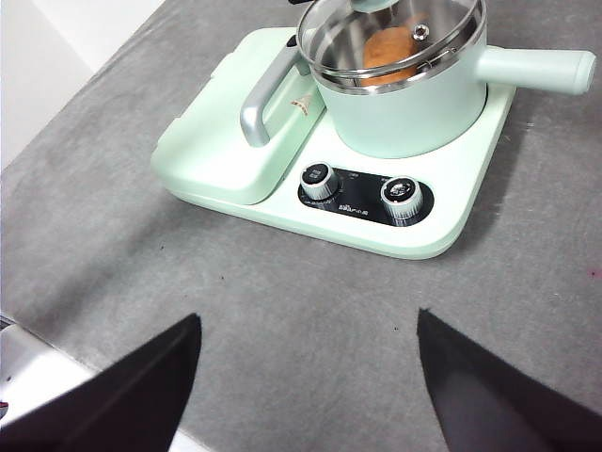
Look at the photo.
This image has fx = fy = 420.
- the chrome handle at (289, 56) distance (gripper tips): 0.375 m
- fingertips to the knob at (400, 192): 0.252 m
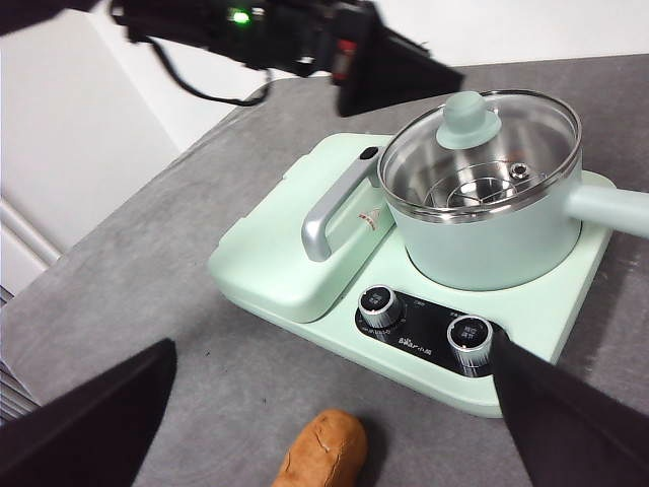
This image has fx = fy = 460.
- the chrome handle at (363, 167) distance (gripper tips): 0.339 m
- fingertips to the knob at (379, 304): 0.263 m
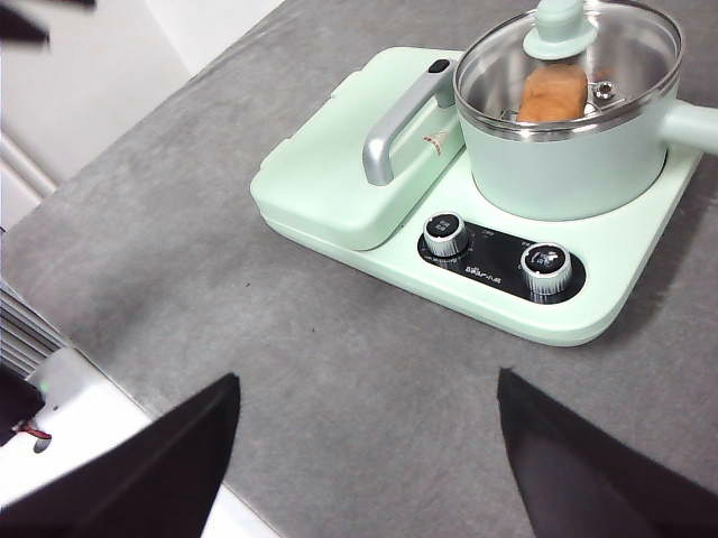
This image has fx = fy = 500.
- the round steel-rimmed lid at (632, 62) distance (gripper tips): 0.370 m
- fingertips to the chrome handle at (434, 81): 0.376 m
